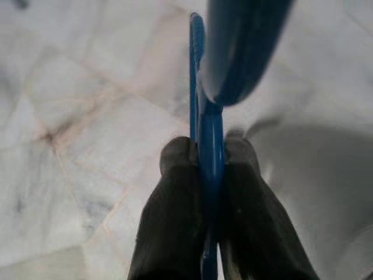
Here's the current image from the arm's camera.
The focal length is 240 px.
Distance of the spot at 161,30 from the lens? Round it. 63 cm
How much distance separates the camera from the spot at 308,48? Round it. 59 cm
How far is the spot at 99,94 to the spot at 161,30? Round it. 24 cm
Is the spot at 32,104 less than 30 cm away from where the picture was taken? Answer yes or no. no
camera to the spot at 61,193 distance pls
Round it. 66 cm
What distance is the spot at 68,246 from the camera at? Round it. 67 cm
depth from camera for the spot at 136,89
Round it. 64 cm
